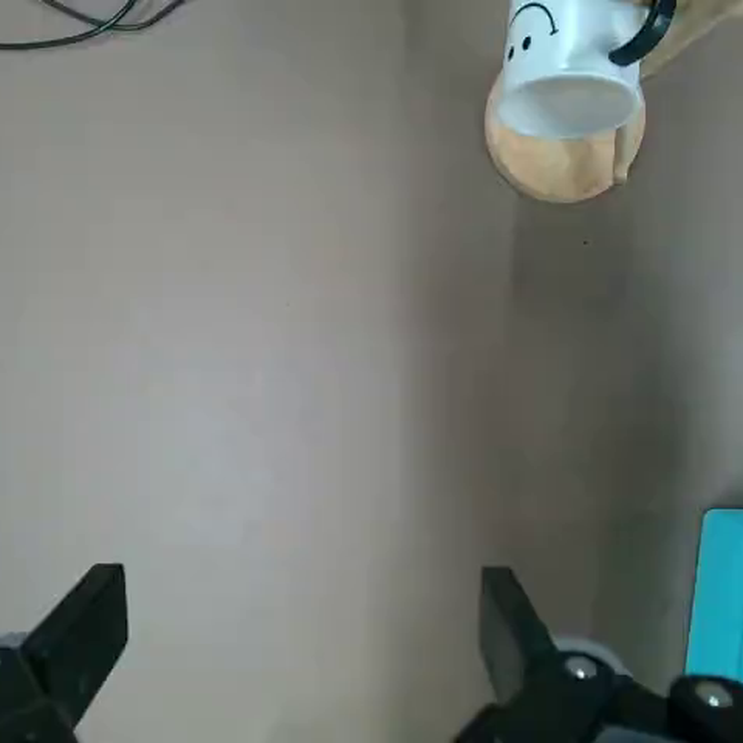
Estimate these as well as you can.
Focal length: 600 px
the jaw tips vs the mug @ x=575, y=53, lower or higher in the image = Lower
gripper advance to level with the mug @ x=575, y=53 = 244 millimeters
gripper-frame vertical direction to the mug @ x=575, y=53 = Up
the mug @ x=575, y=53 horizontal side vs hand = Right
